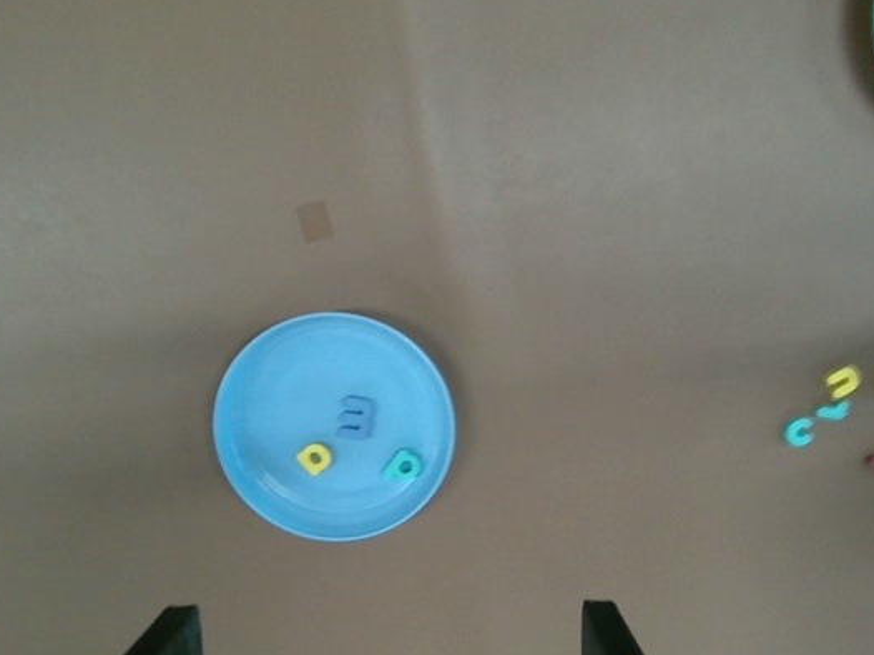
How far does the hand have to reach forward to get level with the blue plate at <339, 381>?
38.1 centimetres.

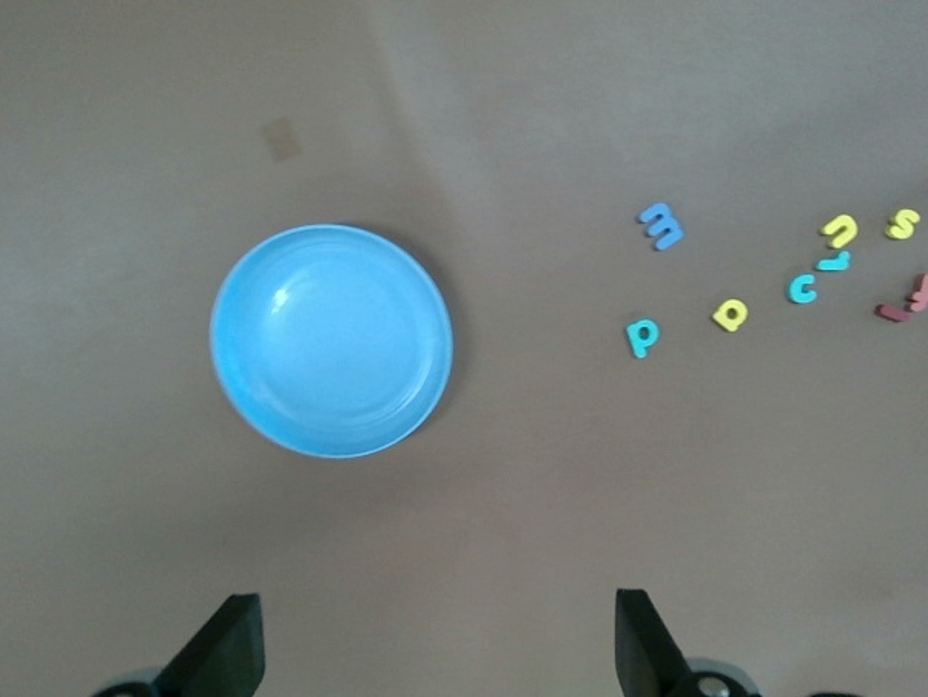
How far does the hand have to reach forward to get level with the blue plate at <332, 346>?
35.6 centimetres.

